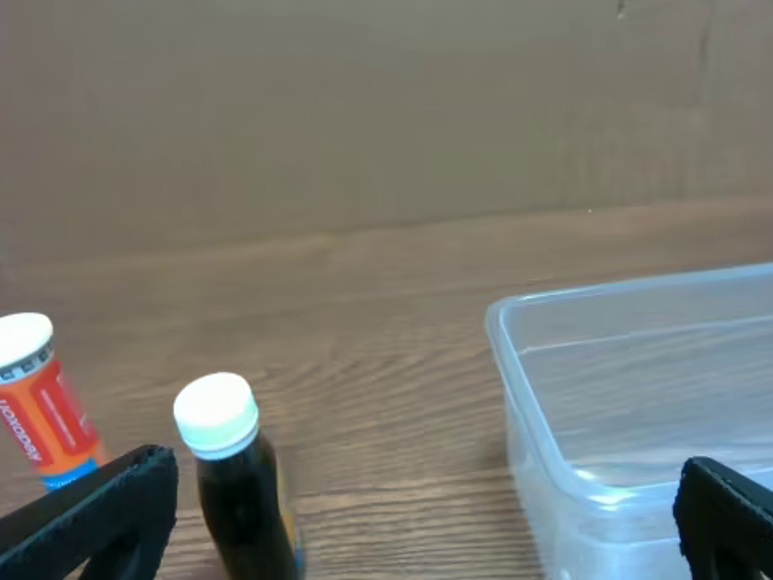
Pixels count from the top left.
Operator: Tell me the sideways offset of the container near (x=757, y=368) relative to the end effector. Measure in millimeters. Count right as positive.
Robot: +212
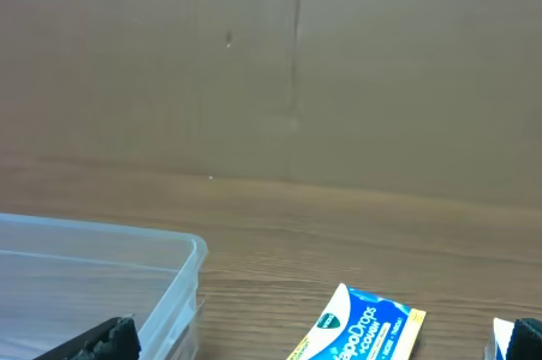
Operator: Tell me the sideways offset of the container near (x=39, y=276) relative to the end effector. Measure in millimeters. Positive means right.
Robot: -244
